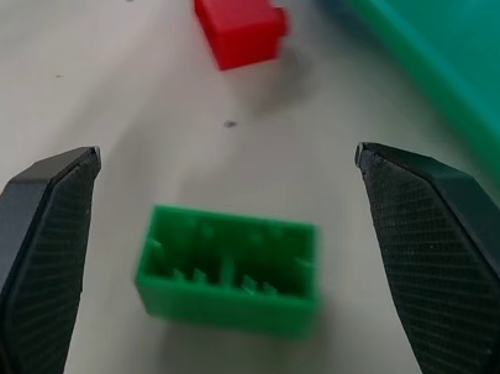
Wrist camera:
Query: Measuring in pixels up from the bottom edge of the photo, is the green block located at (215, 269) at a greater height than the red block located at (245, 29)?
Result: no
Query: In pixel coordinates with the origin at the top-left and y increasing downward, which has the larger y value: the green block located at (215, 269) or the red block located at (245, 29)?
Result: the green block
